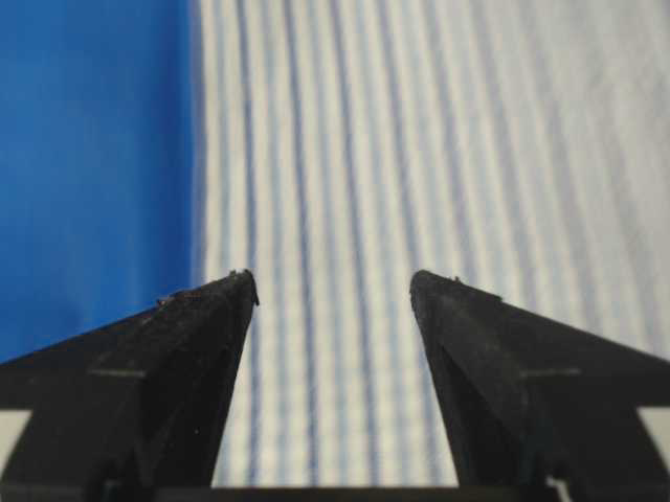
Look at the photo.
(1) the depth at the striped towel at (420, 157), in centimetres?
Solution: 35.7
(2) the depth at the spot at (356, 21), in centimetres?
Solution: 38.9
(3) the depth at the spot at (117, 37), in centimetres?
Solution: 39.3
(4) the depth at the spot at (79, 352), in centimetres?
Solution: 9.5
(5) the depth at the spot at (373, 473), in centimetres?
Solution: 30.3
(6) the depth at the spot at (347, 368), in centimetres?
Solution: 32.1
